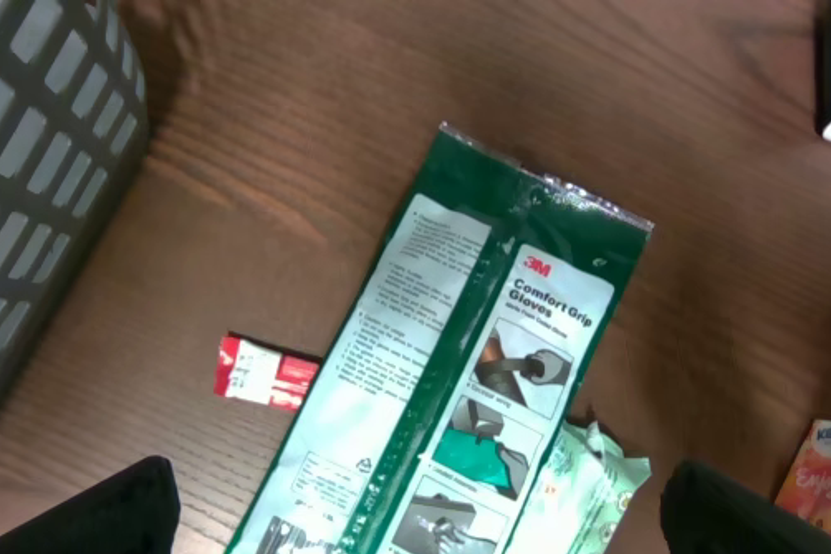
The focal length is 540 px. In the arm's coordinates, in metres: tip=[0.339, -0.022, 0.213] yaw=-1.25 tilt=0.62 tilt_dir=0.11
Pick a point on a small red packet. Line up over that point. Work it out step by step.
Small red packet: pixel (267, 372)
Spot straight below the gripper: (359, 415)
Error right in the image ~ -0.051 m
Error up in the image ~ 0.023 m
Image right, in the arm's axes = (cos(yaw), sin(yaw)) = (cos(-1.25), sin(-1.25)) = (0.315, -0.949)
Image up, in the arm's axes = (-sin(yaw), cos(yaw)) = (0.949, 0.315)
Move = error right * image right + error up * image up = -0.051 * (0.315, -0.949) + 0.023 * (0.949, 0.315) = (0.006, 0.056) m
New position = tip + move = (0.339, -0.022) + (0.006, 0.056) = (0.345, 0.034) m
Distance to move = sqrt(0.006**2 + 0.056**2) = 0.056 m
Lined up to begin with (within 0.02 m)? 0.056 >= 0.02, so no
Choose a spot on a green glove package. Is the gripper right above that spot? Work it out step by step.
Green glove package: pixel (388, 505)
Spot straight below the gripper: (359, 415)
Error right in the image ~ 0.016 m
Error up in the image ~ -0.046 m
Image right, in the arm's axes = (cos(yaw), sin(yaw)) = (cos(-1.25), sin(-1.25)) = (0.315, -0.949)
Image up, in the arm's axes = (-sin(yaw), cos(yaw)) = (0.949, 0.315)
Move = error right * image right + error up * image up = 0.016 * (0.315, -0.949) + (-0.046) * (0.949, 0.315) = (-0.039, -0.030) m
New position = tip + move = (0.339, -0.022) + (-0.039, -0.030) = (0.300, -0.052) m
Distance to move = sqrt((-0.039)**2 + (-0.030)**2) = 0.049 m
Lined up (within 0.02 m)? 0.049 >= 0.02, so no
